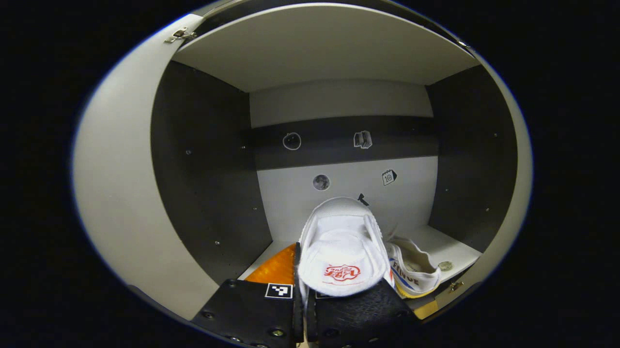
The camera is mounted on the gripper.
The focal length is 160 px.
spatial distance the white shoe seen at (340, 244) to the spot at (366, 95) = 356 mm
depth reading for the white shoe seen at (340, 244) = 117 mm
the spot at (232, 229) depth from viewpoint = 234 mm
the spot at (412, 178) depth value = 335 mm
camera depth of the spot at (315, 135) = 338 mm
